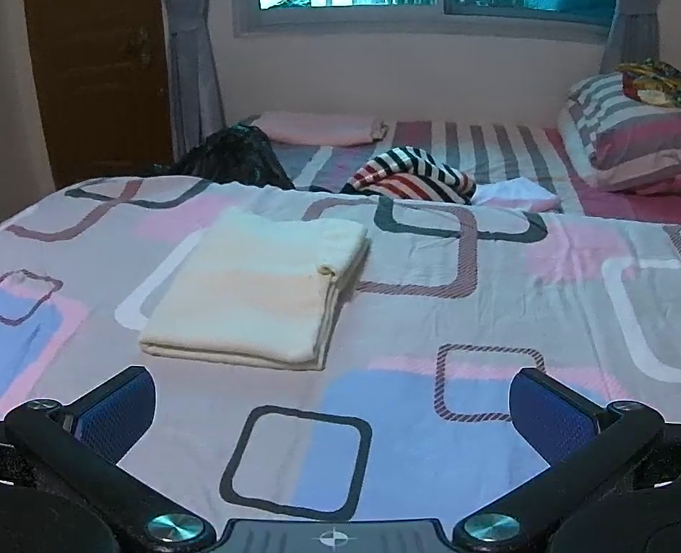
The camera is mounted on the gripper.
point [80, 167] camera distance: 2.6 m
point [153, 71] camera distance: 2.3 m
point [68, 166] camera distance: 2.6 m
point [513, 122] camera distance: 2.1 m
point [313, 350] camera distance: 0.5 m
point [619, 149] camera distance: 1.5 m
